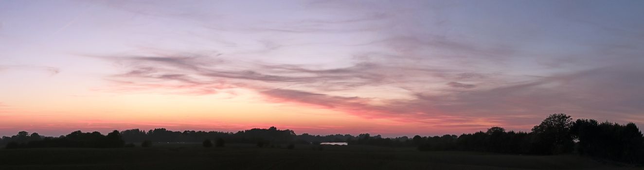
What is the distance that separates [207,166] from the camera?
177 ft

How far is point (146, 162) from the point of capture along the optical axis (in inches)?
2226

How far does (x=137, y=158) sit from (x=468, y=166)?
4426 centimetres

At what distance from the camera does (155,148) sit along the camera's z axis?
77.4m

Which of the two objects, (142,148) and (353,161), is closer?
(353,161)

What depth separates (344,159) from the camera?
61812 mm

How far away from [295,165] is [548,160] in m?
43.1

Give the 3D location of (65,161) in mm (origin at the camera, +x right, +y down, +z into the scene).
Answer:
(-32548, 9656, 58125)

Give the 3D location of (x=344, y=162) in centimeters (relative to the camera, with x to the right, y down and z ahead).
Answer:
(283, 990, 5850)

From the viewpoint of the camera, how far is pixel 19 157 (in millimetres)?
58844

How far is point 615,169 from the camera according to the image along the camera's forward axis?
64.1 m

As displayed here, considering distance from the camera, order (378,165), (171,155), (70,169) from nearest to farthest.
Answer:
(70,169), (378,165), (171,155)

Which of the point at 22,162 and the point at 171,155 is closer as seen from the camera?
the point at 22,162

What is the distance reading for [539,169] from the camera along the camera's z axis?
212 feet

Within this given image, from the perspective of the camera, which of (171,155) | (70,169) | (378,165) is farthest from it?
(171,155)

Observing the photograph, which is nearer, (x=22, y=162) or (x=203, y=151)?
(x=22, y=162)

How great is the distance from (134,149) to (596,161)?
247 ft

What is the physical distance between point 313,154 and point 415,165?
17962 mm

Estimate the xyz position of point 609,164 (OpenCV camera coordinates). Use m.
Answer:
(46.27, 12.87, 73.69)

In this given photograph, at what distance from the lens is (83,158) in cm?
6022

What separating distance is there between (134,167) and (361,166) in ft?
85.7

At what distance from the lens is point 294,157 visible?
63.5m

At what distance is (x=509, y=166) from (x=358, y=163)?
25.4 metres
